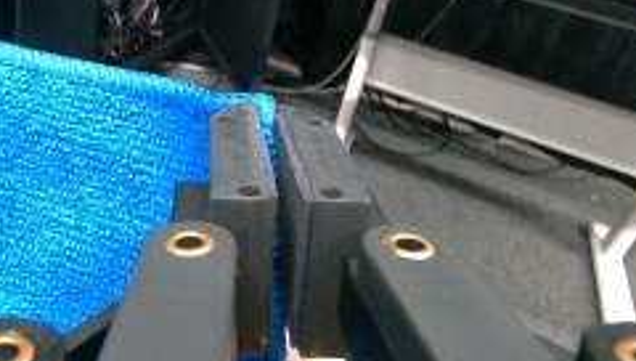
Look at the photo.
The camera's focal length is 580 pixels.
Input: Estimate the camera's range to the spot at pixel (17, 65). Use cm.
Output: 15cm
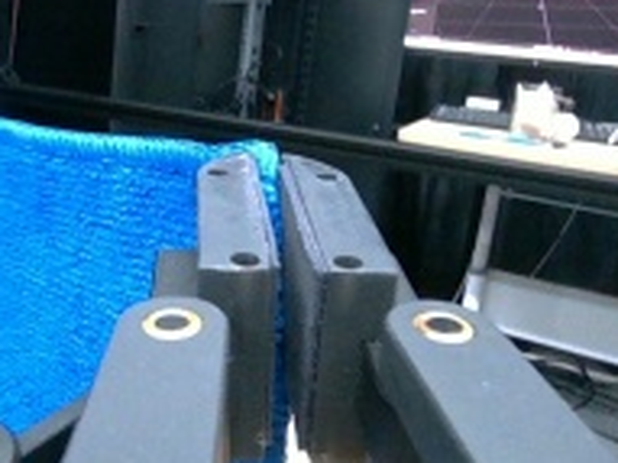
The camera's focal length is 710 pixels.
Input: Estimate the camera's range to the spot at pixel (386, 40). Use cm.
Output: 159cm
